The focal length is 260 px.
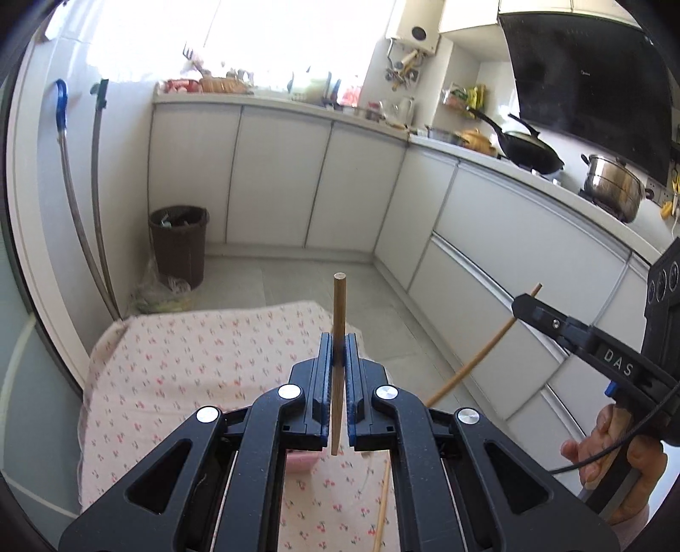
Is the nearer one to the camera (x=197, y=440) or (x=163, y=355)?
(x=197, y=440)

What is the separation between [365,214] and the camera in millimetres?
1361

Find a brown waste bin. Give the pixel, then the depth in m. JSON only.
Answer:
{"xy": [179, 242], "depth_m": 0.835}

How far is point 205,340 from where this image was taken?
1.603 feet

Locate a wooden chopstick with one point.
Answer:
[339,306]

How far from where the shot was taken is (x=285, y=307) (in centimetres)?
65.1

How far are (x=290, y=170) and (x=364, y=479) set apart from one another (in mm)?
1152

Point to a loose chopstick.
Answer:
[383, 510]

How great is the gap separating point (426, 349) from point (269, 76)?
178.4cm

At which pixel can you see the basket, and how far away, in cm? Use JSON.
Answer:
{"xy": [302, 461], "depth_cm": 28.6}

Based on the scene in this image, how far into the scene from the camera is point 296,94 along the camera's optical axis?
4.147ft

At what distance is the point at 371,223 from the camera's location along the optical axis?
140.8 centimetres

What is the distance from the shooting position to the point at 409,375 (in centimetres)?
90.7

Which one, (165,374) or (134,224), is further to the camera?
(134,224)

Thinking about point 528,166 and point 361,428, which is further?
point 528,166

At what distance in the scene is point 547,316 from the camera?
13.4 cm

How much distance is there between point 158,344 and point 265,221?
0.876 metres

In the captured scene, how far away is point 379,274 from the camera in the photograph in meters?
1.503

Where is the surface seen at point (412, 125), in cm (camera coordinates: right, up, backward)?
(49.0, 103.5, -151.9)

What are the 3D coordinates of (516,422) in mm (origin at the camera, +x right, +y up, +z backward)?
(570, -472, -610)

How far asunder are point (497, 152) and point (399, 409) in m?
1.624

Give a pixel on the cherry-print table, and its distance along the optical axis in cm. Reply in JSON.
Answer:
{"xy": [191, 361], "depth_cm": 43.5}
